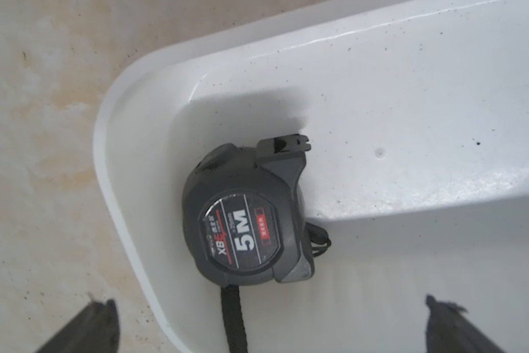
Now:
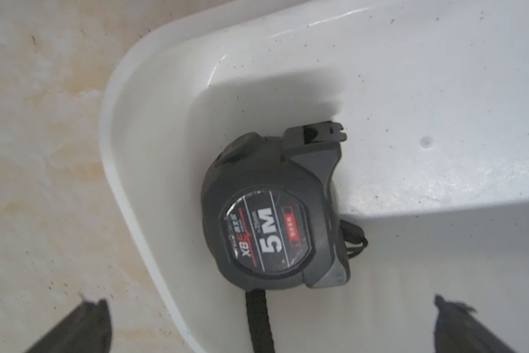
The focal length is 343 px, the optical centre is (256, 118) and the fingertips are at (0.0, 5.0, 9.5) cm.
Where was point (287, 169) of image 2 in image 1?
[259, 175]
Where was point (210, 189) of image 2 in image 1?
[190, 193]
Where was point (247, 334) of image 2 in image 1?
[222, 328]
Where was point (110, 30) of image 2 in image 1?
[98, 49]
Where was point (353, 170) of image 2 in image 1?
[318, 178]
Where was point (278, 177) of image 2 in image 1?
[252, 182]
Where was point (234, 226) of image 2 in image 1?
[211, 227]
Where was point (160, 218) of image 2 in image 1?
[144, 220]
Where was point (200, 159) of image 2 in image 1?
[181, 167]
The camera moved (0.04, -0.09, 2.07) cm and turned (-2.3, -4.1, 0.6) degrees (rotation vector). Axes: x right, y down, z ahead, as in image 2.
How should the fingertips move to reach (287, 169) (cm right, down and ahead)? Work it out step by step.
Same point in image 1: (259, 175)
Lens distortion: small
Without the rotation = (259, 175) rotated by (2.3, 4.1, -0.6) degrees = (284, 161)
Parallax in y = 161 - 169 = -8 px, too small to triangulate
Depth by eye ≈ 14.4 cm
Right of the camera = (x - centre x) * depth / focal length = (287 - 256) * 14.4 / 343 = 1.3 cm
Down from the camera = (y - centre y) * depth / focal length = (169 - 118) * 14.4 / 343 = 2.1 cm
Offset = (right, down, depth) - fingertips = (1.3, 2.1, 14.4) - (0.0, 5.0, 9.5) = (1.3, -2.9, 4.9) cm
Between the fingers? no
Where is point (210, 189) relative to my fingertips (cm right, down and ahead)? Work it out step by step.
Same point in image 1: (190, 193)
Lens distortion: small
Without the rotation = (190, 193) rotated by (2.3, 4.1, -0.6) degrees = (216, 178)
Parallax in y = 178 - 189 = -11 px
Pixels from centre = 178 - 118 = 60 px
Depth = (focal length * move down - pixels from centre * move ahead) / parallax = (343 * (-0.09) - 60 * 2.07) / (-11) = (-30.87 - 124.2) / (-11) = -155.07 / (-11) = 14.1 cm
Right of the camera ≈ -1.9 cm
Down from the camera ≈ 2.7 cm
Offset = (right, down, depth) - fingertips = (-1.9, 2.7, 14.1) - (0.0, 5.0, 9.5) = (-1.9, -2.3, 4.6) cm
Between the fingers? no
